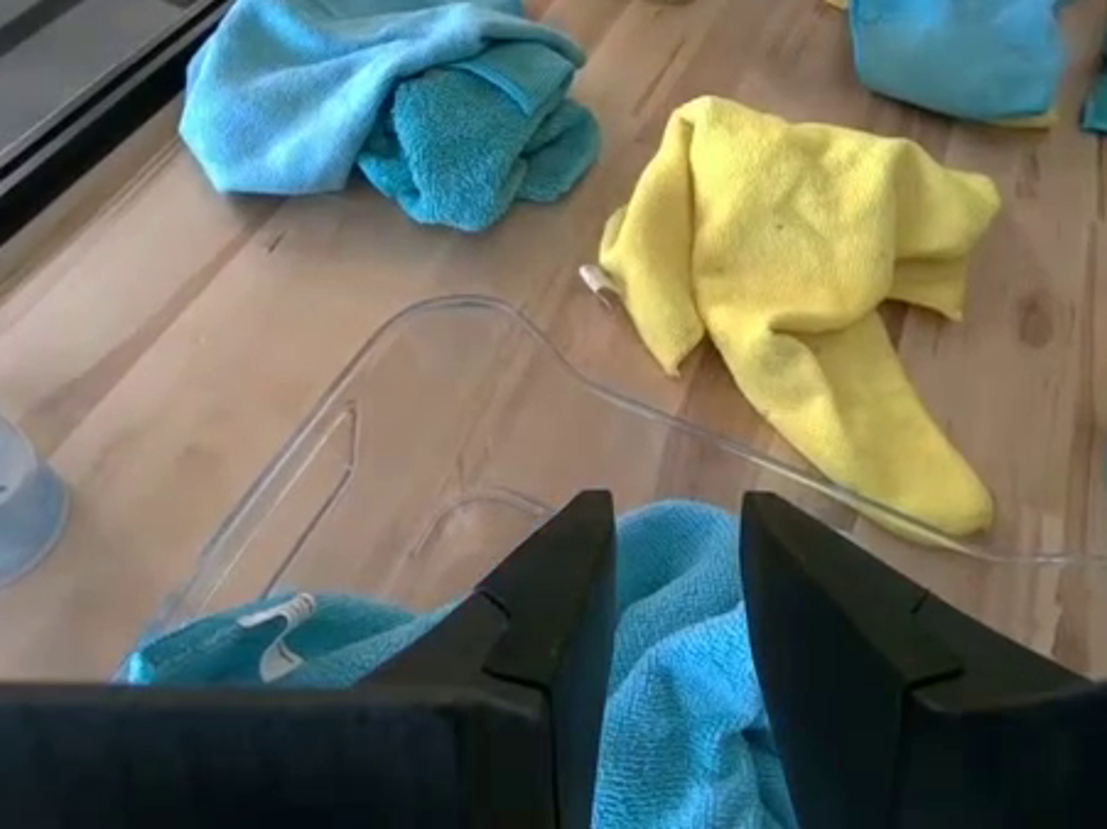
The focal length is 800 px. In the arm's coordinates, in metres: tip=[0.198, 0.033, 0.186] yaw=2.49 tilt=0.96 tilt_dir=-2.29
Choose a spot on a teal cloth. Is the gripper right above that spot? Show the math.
Teal cloth: pixel (688, 756)
Going straight down, the gripper lands at: (592, 781)
Error right in the picture ≈ 0.026 m
Error up in the picture ≈ -0.001 m
Picture right, in the arm's axes = (cos(yaw), sin(yaw)) = (cos(2.49), sin(2.49)) = (-0.795, 0.606)
Picture up, in the arm's axes = (-sin(yaw), cos(yaw)) = (-0.606, -0.795)
Move = error right × picture right + error up × picture up = 0.026 × (-0.795, 0.606) + (-0.001) × (-0.606, -0.795) = (-0.020, 0.017) m
Goal = tip + move = (0.198, 0.033) + (-0.020, 0.017) = (0.178, 0.050) m
Length of the move = √((-0.020)² + 0.017²) = 0.026 m
Lined up (within 0.02 m)? 0.026 ≥ 0.02, so no
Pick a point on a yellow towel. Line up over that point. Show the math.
Yellow towel: pixel (791, 224)
Going straight down, the gripper lands at: (592, 781)
Error right in the picture ≈ 0.090 m
Error up in the picture ≈ 0.240 m
Picture right, in the arm's axes = (cos(yaw), sin(yaw)) = (cos(2.49), sin(2.49)) = (-0.795, 0.606)
Picture up, in the arm's axes = (-sin(yaw), cos(yaw)) = (-0.606, -0.795)
Move = error right × picture right + error up × picture up = 0.090 × (-0.795, 0.606) + 0.240 × (-0.606, -0.795) = (-0.217, -0.136) m
Goal = tip + move = (0.198, 0.033) + (-0.217, -0.136) = (-0.019, -0.103) m
Length of the move = √((-0.217)² + (-0.136)²) = 0.256 m
Lined up already (within 0.02 m)? 0.256 ≥ 0.02, so no
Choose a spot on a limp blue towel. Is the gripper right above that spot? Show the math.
Limp blue towel: pixel (359, 42)
Going straight down, the gripper lands at: (592, 781)
Error right in the picture ≈ -0.127 m
Error up in the picture ≈ 0.328 m
Picture right, in the arm's axes = (cos(yaw), sin(yaw)) = (cos(2.49), sin(2.49)) = (-0.795, 0.606)
Picture up, in the arm's axes = (-sin(yaw), cos(yaw)) = (-0.606, -0.795)
Move = error right × picture right + error up × picture up = -0.127 × (-0.795, 0.606) + 0.328 × (-0.606, -0.795) = (-0.098, -0.338) m
Goal = tip + move = (0.198, 0.033) + (-0.098, -0.338) = (0.100, -0.305) m
Length of the move = √((-0.098)² + (-0.338)²) = 0.352 m
Lined up (within 0.02 m)? 0.352 ≥ 0.02, so no
